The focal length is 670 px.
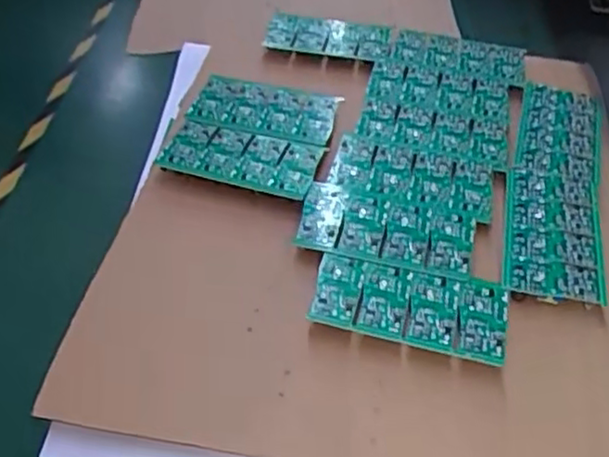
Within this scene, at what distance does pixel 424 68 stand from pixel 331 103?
12.9 centimetres

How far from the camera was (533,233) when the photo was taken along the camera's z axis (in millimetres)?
543

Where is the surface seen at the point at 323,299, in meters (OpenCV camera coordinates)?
(0.013, 0.051, 0.484)

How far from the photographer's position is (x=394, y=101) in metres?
0.681

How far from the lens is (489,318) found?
48.0 centimetres

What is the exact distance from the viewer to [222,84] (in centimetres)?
67.8

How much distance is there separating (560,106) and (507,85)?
6.2cm

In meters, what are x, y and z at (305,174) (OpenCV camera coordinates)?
(0.001, -0.047, 0.585)

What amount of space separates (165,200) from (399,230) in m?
0.213

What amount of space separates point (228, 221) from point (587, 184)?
0.312 metres

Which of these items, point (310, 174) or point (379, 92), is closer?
point (310, 174)

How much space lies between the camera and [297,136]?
2.051 ft

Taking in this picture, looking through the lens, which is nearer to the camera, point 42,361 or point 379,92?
point 379,92

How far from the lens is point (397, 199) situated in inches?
22.43

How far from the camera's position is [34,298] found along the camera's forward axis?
58.07 inches

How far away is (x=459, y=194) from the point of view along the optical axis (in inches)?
22.63

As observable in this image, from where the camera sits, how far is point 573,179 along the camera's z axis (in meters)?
0.591

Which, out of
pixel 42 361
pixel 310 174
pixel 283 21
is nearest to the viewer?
pixel 310 174

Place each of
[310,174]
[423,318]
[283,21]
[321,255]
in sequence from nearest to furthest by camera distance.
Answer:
[423,318] < [321,255] < [310,174] < [283,21]

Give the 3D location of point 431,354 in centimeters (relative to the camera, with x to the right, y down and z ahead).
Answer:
(8.7, 8.6, 46.3)

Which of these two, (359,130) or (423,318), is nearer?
(423,318)

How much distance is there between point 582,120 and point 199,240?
1.276 ft

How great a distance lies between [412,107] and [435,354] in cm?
28.4
